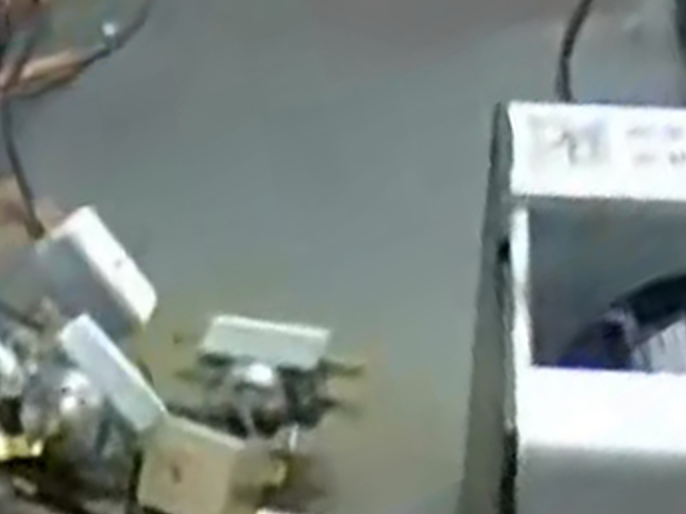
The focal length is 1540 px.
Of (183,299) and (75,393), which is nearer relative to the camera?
(75,393)

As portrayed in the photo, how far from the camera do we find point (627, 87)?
645mm

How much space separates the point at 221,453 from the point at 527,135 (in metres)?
0.14

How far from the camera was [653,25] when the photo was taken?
2.190ft

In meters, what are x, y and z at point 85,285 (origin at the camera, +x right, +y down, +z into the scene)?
(-0.078, 0.009, 0.470)

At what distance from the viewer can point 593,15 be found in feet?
2.23

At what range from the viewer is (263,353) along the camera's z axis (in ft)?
1.52

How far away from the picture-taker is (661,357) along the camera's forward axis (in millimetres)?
364

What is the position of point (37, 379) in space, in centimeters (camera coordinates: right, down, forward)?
(-8.5, 3.4, 43.3)

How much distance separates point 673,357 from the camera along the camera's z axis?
1.185 feet

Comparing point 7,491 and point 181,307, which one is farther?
point 181,307

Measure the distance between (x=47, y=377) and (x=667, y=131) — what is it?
183 millimetres

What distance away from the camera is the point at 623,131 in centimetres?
37.9

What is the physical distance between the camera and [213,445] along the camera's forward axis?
1.496ft

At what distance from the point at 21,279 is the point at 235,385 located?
7.2 cm

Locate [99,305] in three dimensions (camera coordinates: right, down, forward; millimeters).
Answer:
(-74, 15, 470)

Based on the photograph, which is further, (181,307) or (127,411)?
(181,307)

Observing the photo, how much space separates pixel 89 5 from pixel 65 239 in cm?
21.5

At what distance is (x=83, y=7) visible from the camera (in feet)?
2.17

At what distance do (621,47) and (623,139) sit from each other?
0.953 feet
